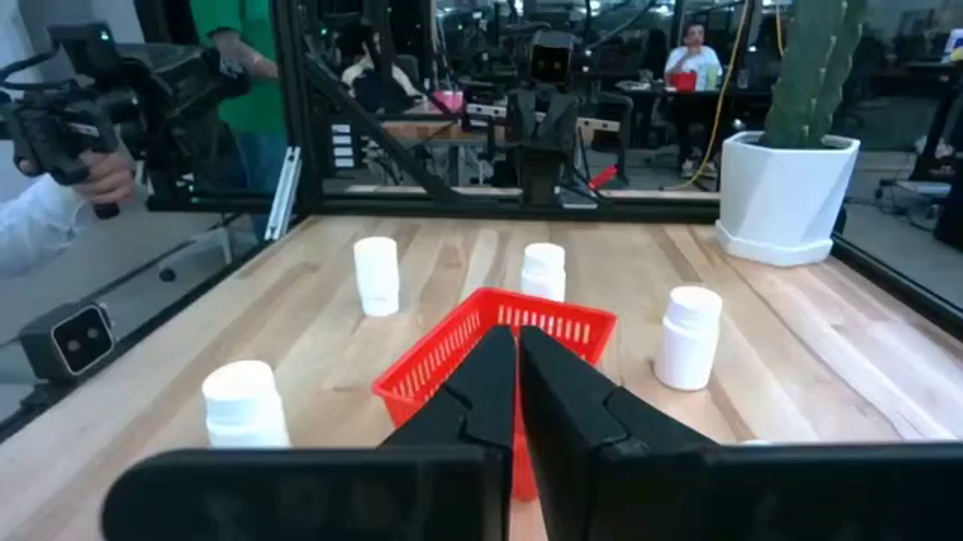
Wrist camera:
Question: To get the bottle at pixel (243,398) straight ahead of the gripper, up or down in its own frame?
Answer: down

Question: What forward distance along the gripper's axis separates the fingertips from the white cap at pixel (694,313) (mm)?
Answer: 217

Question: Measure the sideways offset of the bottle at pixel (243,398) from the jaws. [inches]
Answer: left by 5.4

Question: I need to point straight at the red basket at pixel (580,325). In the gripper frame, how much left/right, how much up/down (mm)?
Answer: right by 60, down by 107

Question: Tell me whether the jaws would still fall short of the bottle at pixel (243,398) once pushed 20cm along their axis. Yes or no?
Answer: no

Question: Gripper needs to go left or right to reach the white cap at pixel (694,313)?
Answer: right

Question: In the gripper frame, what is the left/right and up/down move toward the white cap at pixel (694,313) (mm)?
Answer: right by 140, down by 97

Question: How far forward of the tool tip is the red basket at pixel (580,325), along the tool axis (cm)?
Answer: 21.8

